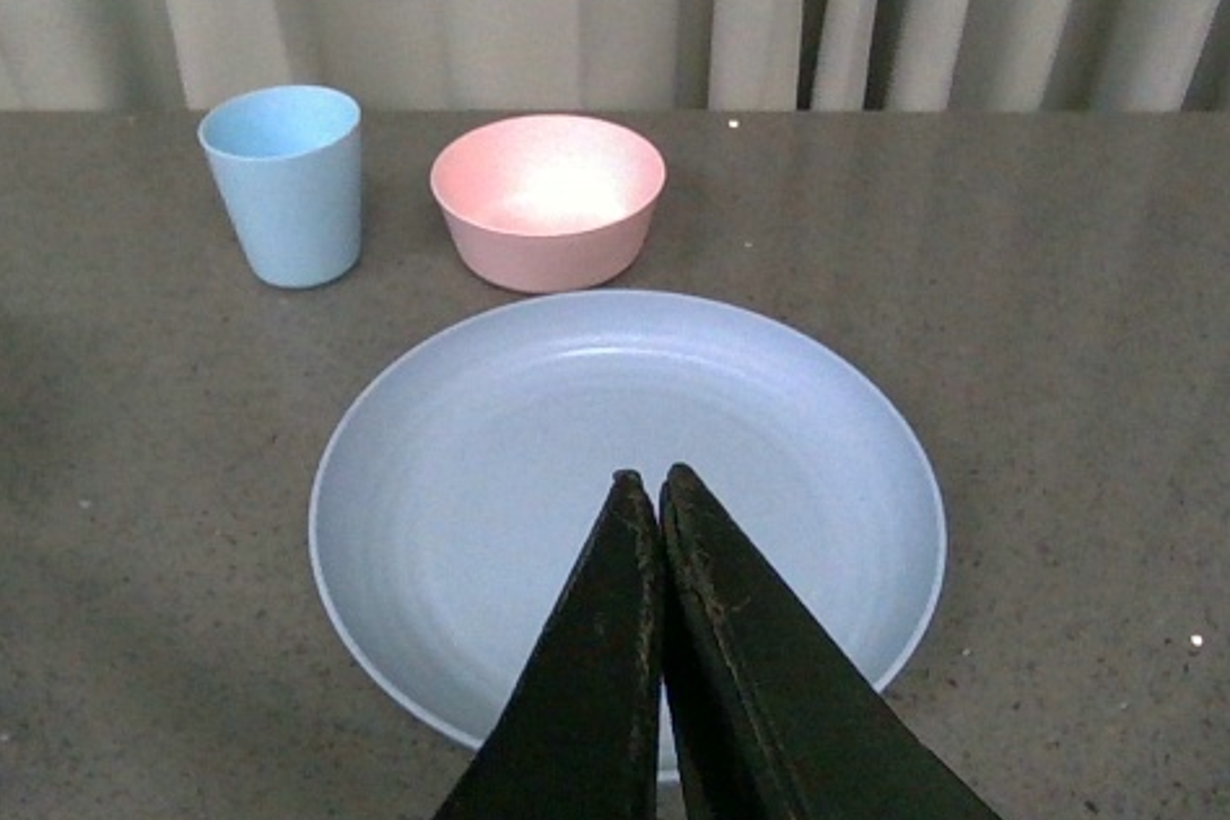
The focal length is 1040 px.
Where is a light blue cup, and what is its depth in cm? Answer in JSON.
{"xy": [286, 182], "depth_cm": 48.4}
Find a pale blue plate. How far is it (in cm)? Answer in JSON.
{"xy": [517, 486], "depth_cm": 40.7}
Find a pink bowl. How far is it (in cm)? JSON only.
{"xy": [548, 198], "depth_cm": 58.7}
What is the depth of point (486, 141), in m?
0.58
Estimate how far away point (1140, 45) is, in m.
0.67
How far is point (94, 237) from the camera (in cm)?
57.8
